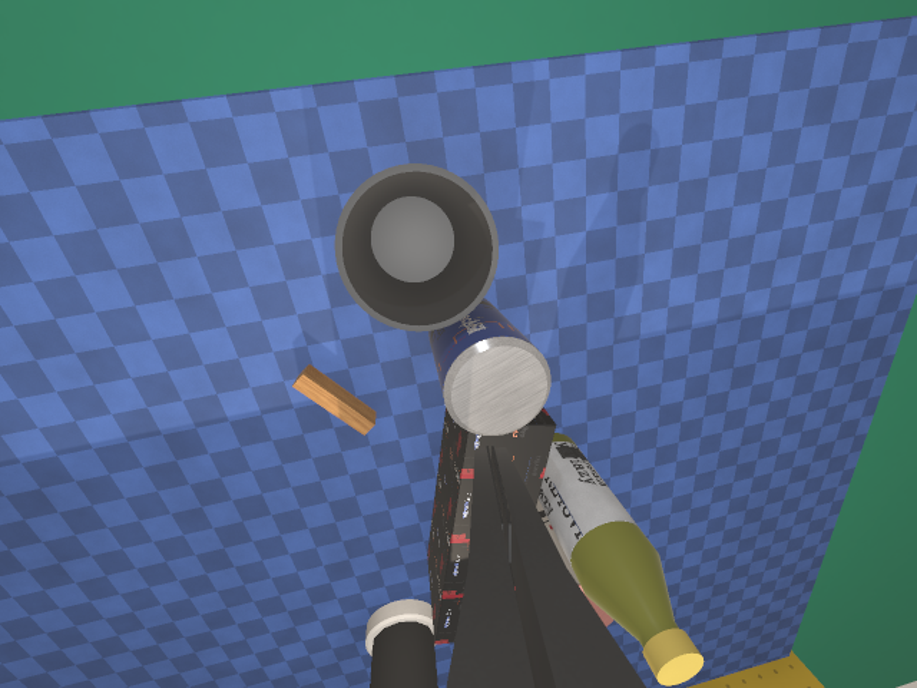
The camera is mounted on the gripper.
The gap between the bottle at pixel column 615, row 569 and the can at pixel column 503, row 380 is 11.7 cm.
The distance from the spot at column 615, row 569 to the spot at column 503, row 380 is 16.2 cm.
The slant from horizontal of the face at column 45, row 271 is 0°.
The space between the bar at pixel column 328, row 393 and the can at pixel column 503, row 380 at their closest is 8.3 cm.
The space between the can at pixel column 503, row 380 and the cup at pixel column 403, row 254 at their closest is 1.1 cm.
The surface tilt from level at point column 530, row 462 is 0°.
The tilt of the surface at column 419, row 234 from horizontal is 0°.
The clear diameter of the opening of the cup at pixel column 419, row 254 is 8.2 cm.
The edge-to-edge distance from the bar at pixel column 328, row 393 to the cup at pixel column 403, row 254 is 9.9 cm.
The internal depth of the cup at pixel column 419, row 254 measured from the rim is 9.2 cm.
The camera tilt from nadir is 22°.
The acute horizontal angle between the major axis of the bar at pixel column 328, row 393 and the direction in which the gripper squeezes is 47°.
